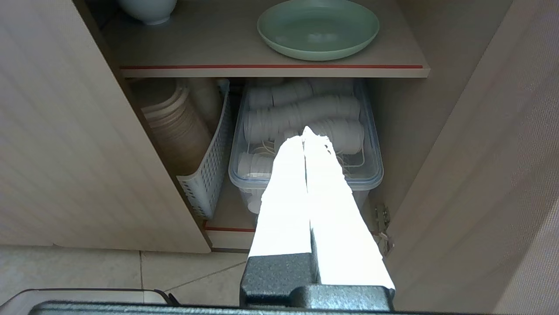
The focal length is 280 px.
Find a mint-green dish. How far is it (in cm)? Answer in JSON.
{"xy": [318, 28], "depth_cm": 52.2}
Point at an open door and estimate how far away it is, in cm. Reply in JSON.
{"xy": [489, 175], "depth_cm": 29.6}
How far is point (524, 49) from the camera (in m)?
0.246
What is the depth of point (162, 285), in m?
0.721
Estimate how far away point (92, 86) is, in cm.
32.7
